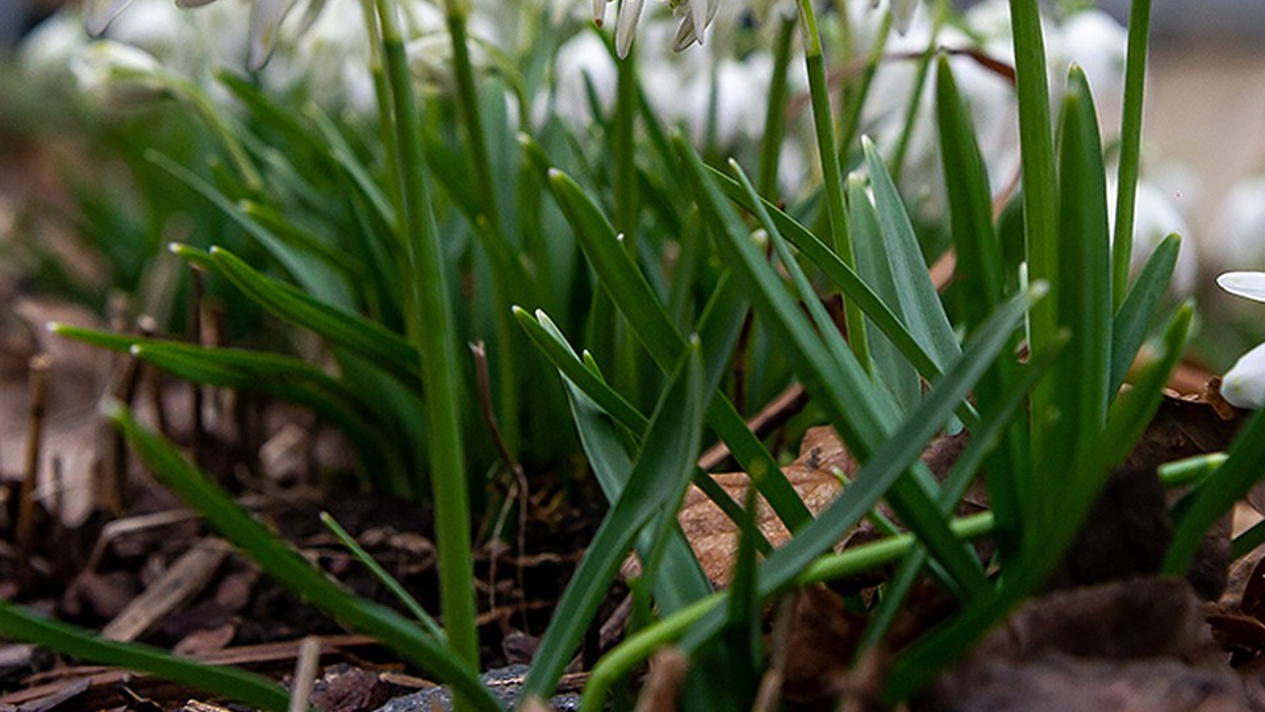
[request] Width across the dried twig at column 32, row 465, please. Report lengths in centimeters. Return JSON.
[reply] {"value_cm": 0.2}
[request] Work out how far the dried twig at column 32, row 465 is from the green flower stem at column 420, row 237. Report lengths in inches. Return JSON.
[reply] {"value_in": 5.0}
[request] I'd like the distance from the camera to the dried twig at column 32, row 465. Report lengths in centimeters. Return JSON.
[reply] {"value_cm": 36.3}
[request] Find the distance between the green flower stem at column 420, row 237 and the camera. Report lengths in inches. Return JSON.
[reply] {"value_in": 10.6}
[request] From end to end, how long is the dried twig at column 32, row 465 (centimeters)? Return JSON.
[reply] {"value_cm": 3.6}
